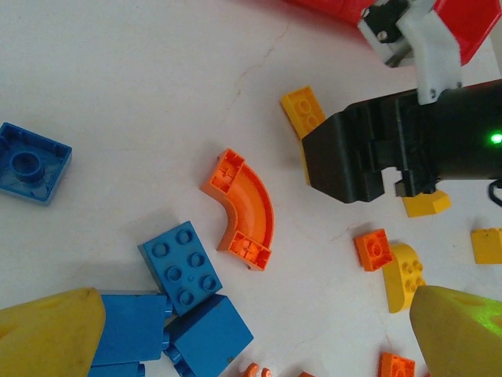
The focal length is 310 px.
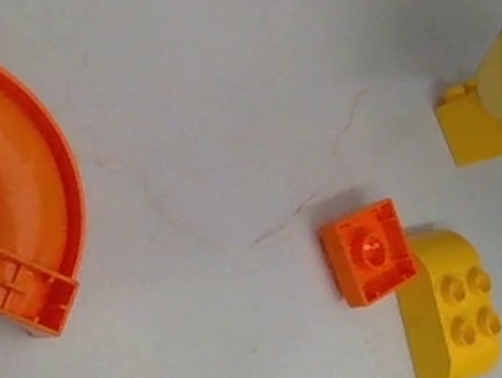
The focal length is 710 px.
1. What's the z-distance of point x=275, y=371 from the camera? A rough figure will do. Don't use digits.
twenty-four centimetres
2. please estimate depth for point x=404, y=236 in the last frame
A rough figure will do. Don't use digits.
twenty-seven centimetres
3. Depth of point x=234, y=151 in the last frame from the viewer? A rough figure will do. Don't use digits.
twenty-five centimetres
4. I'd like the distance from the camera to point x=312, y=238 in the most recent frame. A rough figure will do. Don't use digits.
twenty-six centimetres
